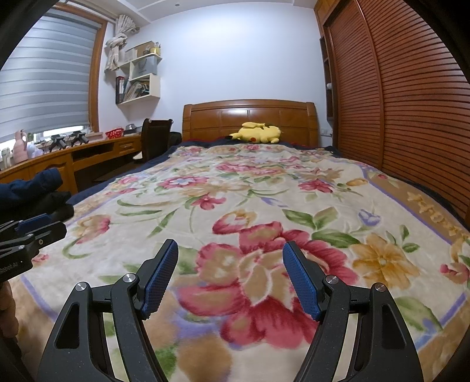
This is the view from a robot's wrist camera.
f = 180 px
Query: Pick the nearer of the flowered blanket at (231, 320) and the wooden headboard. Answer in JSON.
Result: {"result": "flowered blanket"}
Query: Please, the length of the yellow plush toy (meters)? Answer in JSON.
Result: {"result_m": 0.39}
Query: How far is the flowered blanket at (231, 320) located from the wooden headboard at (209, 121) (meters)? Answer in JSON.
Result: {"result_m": 1.94}
